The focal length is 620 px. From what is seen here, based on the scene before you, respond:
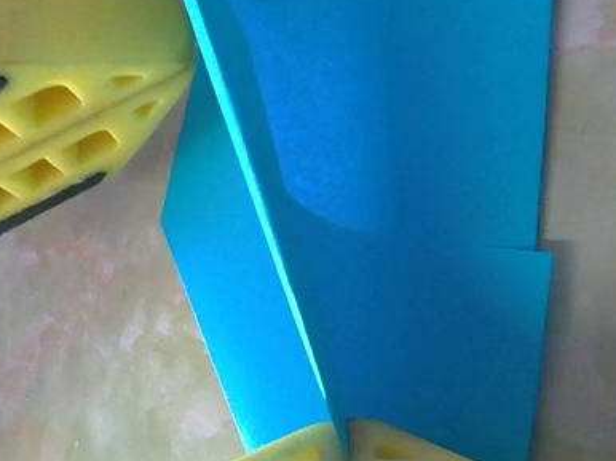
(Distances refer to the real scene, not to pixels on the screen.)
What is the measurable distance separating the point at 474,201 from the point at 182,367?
85 millimetres

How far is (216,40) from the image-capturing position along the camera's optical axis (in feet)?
0.320

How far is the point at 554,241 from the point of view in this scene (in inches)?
3.45

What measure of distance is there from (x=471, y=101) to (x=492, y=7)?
15 mm

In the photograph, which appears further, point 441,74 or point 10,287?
point 10,287

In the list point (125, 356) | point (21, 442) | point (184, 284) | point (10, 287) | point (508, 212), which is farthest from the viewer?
point (10, 287)

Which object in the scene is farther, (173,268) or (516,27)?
(173,268)

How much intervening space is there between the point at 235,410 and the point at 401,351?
0.048m

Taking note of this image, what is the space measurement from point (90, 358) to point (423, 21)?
13.5 centimetres

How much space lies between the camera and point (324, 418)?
0.362 ft

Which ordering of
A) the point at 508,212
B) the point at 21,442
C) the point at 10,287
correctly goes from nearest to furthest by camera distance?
the point at 508,212 < the point at 21,442 < the point at 10,287

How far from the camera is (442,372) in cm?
9.1

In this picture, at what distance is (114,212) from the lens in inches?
7.32

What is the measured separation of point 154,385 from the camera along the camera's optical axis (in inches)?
6.10

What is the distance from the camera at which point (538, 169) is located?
9.0 centimetres

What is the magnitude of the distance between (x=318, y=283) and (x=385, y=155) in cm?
2.3

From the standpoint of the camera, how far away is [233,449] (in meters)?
0.130

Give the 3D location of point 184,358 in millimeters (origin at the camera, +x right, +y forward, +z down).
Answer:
(-29, 148, 30)

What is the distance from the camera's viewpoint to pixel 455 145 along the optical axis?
9.4 cm

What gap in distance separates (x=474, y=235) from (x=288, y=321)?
44mm

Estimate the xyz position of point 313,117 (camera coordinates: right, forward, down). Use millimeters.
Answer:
(1, 98, -18)

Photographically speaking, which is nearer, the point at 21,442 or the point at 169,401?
the point at 169,401

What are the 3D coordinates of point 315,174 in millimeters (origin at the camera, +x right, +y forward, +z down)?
(1, 98, -9)
